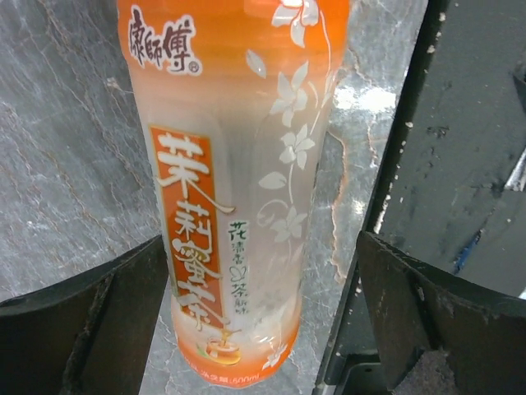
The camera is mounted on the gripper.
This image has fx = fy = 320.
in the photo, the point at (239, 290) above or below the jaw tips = below
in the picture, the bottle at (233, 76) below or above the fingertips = above
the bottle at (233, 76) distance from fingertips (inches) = 3.5
